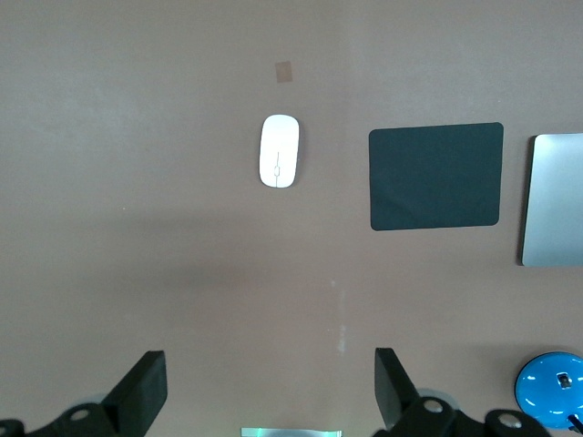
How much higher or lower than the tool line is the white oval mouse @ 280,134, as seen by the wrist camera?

Nudge it 0.165 meters up.

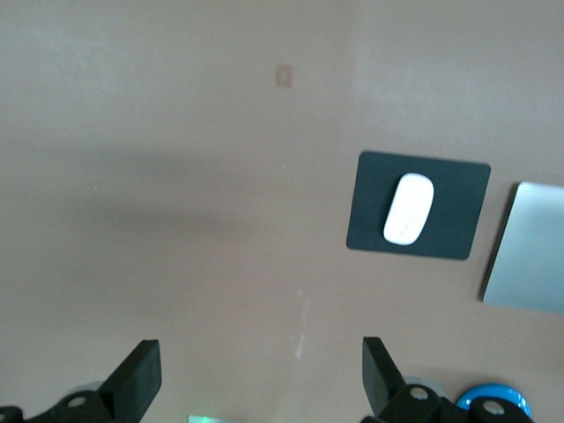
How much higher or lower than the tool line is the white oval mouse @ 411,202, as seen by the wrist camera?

Nudge it 0.050 meters up.

